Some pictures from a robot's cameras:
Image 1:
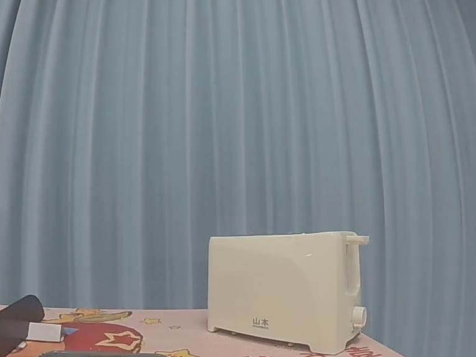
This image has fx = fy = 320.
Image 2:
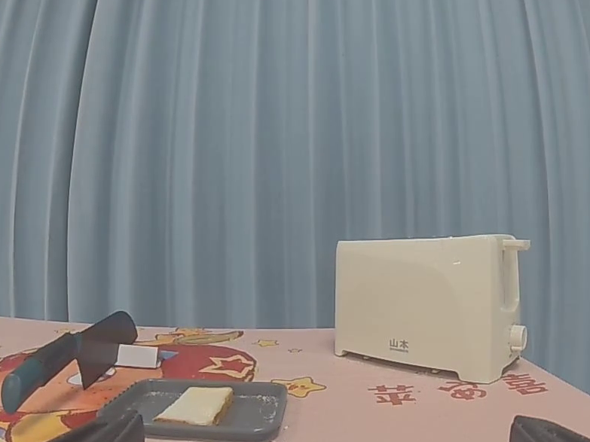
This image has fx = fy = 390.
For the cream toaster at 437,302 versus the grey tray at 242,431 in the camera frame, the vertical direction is up.
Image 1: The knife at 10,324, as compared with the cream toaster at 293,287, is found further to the left in the image.
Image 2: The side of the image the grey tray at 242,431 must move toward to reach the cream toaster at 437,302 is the right.
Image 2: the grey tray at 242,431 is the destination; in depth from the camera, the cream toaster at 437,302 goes closer
